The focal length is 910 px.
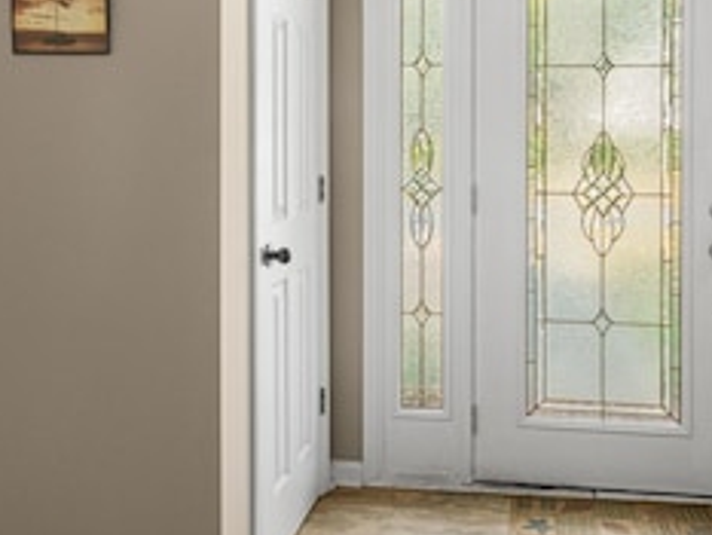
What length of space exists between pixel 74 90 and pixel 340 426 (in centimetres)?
173

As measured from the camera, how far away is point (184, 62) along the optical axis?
7.52 feet

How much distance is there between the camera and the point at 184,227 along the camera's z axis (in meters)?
2.35

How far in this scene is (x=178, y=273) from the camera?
2.37 metres

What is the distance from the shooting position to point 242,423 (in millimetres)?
2582

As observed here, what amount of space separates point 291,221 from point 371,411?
91cm

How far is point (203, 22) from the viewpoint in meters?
2.27

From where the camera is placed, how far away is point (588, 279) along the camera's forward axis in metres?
3.31

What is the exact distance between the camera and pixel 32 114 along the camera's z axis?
2.41 meters

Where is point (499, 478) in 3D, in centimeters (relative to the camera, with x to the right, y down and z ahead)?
(55, 76, 348)

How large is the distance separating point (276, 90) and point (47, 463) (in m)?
1.19

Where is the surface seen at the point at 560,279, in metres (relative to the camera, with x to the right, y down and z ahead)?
(0.77, 0.04, 3.33)

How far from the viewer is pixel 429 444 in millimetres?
3512

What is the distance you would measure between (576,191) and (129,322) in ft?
5.47

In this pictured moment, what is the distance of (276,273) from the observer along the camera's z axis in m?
2.84

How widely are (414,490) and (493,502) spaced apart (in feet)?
1.02

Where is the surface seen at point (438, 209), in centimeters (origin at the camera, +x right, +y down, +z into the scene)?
(32, -23, 340)

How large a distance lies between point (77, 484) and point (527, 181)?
1767mm
